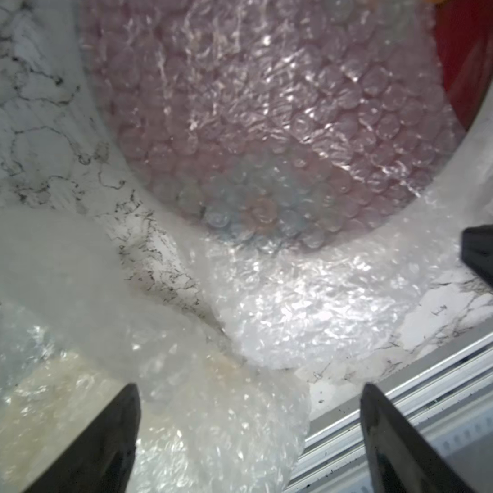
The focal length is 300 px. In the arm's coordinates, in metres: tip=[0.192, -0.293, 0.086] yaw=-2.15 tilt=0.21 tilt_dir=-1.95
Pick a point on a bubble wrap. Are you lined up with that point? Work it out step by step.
Bubble wrap: at (265, 70)
Spot straight below the gripper: (215, 269)
Offset right in the image ≈ 0.025 m
Offset up in the image ≈ 0.090 m
Image right, in the arm's axes = (cos(yaw), sin(yaw)) = (cos(-2.15), sin(-2.15)) = (-0.547, -0.837)
Image up, in the arm's axes = (-sin(yaw), cos(yaw)) = (0.837, -0.547)
Move = offset right * image right + offset up * image up = 0.025 * (-0.547, -0.837) + 0.090 * (0.837, -0.547) = (0.062, -0.070) m
Target = tip + move = (0.192, -0.293) + (0.062, -0.070) = (0.254, -0.363) m
Length of the move = sqrt(0.062^2 + (-0.070)^2) = 0.094 m
Lined up (within 0.02 m)? 0.094 >= 0.02, so no
